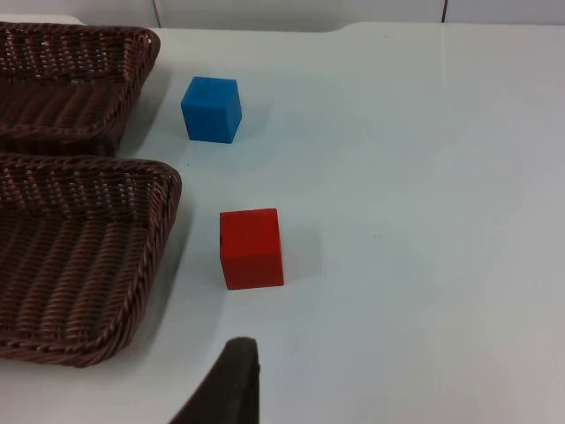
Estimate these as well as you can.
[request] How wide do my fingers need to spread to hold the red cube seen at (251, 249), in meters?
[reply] Probably around 0.05m.
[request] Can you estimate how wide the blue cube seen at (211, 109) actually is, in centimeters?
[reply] Maybe 7cm.
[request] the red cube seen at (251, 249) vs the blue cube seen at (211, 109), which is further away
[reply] That would be the blue cube.
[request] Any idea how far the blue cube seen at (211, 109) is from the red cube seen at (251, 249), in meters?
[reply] ~0.19m
